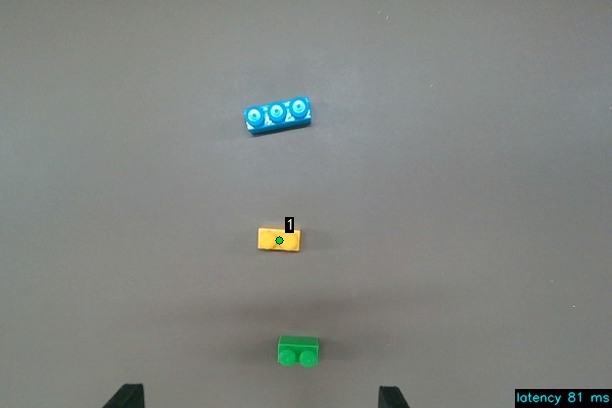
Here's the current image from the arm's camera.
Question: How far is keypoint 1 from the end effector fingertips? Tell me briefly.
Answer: 43.6 centimeters in a straight line.

